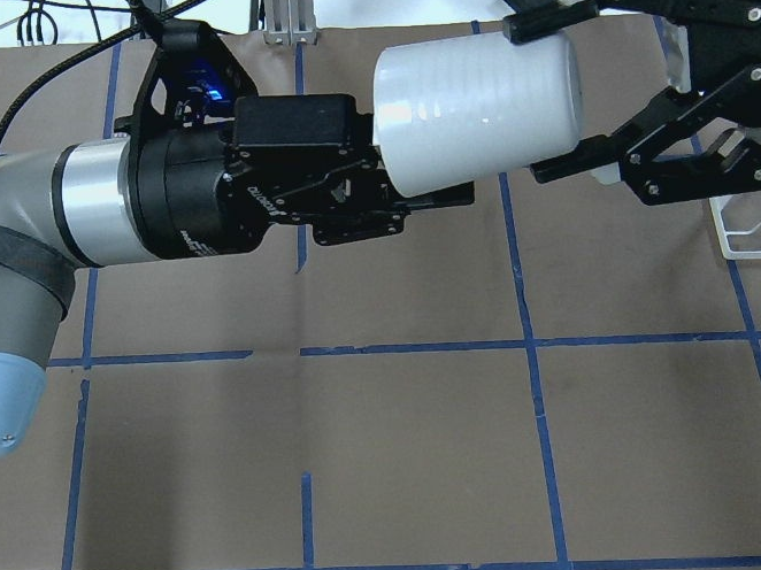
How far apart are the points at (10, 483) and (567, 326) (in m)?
0.62
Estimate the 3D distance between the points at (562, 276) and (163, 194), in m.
0.60
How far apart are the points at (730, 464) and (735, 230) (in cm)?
28.2
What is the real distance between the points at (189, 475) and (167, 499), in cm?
3.3
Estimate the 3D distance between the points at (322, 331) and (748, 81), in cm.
57.8
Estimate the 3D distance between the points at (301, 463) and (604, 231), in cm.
44.4
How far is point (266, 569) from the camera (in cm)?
79.0
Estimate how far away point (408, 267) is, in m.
0.92
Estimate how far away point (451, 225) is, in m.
0.94
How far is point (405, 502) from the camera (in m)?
0.81
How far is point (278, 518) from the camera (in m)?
0.81
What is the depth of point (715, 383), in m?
0.84
